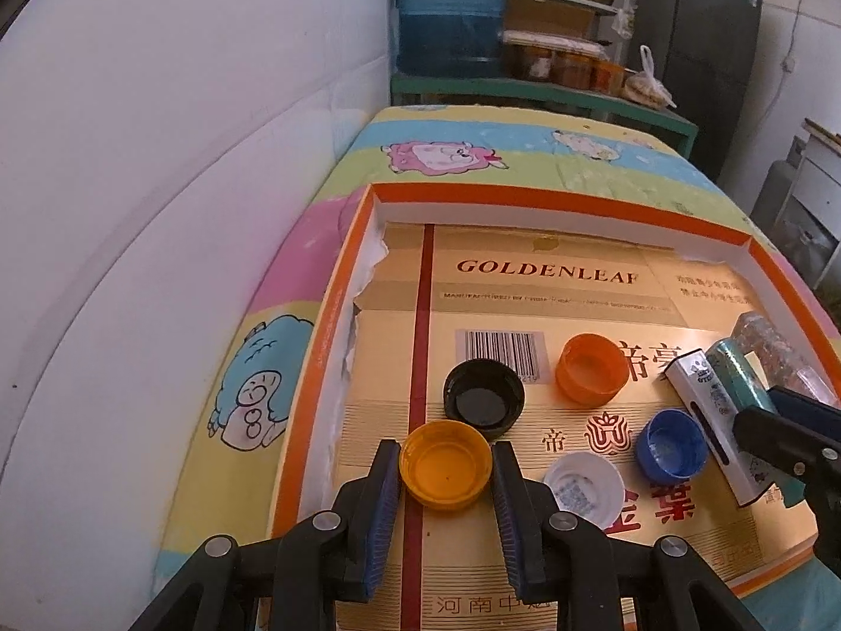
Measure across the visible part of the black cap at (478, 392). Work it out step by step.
True size: about 3.1 cm
Edges: (447, 376), (520, 414)
Size in the image = sqrt((520 - 447)^2 + (414 - 376)^2) = 82 px
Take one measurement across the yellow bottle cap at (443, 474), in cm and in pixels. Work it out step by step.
True size: about 3.2 cm
Edges: (440, 511), (450, 419)
Size in the image = sqrt((450 - 440)^2 + (511 - 419)^2) = 93 px
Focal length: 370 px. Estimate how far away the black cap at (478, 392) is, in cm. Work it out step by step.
Depth = focal length * true size / size in the image = 370 * 3.1 / 82 = 14.0 cm
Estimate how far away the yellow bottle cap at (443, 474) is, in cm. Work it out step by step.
Depth = focal length * true size / size in the image = 370 * 3.2 / 93 = 12.7 cm
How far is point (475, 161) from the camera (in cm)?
32.2
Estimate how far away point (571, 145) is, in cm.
38.7
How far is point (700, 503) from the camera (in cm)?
11.9
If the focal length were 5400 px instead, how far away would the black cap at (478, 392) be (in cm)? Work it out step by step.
Depth = focal length * true size / size in the image = 5400 * 3.1 / 82 = 204.1 cm
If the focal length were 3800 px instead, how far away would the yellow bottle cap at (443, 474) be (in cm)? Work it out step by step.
Depth = focal length * true size / size in the image = 3800 * 3.2 / 93 = 130.8 cm
